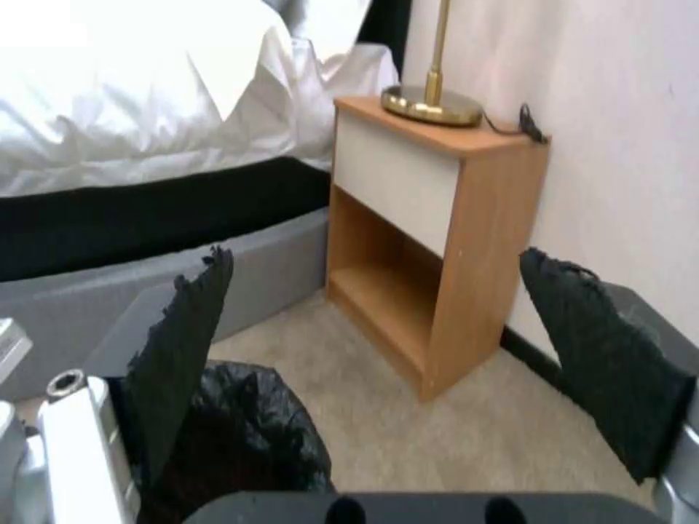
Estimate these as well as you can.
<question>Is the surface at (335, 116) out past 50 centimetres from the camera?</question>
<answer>yes</answer>
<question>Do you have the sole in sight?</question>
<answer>no</answer>
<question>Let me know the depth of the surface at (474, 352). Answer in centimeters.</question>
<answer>86.9</answer>
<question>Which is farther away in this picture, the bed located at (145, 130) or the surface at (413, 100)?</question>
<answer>surface at (413, 100)</answer>
